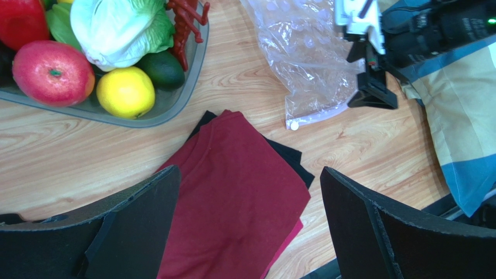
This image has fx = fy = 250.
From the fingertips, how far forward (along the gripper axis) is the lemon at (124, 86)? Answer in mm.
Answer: About 203 millimeters
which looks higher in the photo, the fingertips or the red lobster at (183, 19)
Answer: The red lobster at (183, 19)
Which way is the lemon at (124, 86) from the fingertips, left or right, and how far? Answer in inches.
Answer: 7.1 inches to the left
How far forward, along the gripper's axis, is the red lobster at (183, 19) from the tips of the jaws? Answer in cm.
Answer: About 31.5 centimeters
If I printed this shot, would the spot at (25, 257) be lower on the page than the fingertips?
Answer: Yes
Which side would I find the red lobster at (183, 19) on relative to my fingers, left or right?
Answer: Left
